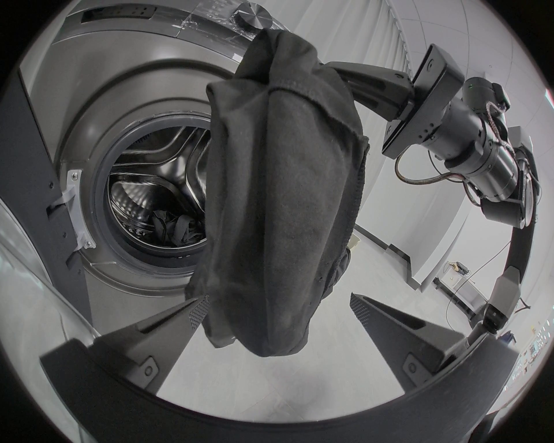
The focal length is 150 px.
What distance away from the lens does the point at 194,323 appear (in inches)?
2.92

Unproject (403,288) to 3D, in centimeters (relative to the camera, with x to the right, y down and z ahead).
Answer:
(133.1, 71.0, 119.4)

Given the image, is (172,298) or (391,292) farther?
(391,292)

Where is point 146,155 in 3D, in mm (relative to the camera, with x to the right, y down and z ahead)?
(-385, -193, 333)

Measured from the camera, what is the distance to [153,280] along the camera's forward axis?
0.846 ft

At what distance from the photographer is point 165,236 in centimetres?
34.7

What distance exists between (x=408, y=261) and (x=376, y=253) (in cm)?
87.8

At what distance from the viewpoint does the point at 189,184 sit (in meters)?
0.460

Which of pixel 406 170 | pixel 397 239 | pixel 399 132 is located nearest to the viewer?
pixel 399 132

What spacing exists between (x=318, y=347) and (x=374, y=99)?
77.8 centimetres

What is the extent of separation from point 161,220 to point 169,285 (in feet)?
0.606

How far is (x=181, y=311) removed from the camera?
0.217 ft

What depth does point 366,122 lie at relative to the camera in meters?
1.119

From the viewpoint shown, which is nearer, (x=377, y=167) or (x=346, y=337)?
(x=346, y=337)

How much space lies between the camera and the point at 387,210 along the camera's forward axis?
6.523 feet

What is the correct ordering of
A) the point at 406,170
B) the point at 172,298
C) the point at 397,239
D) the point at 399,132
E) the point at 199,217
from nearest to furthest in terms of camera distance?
1. the point at 399,132
2. the point at 172,298
3. the point at 199,217
4. the point at 406,170
5. the point at 397,239

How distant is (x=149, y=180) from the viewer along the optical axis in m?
0.376

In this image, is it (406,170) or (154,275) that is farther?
(406,170)

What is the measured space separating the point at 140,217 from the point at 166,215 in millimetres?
145

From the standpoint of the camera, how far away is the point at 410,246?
73.81 inches

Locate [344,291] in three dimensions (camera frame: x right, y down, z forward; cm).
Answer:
(45.2, 47.5, 90.1)

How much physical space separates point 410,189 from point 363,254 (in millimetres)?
1287

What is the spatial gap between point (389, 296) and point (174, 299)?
4.787ft
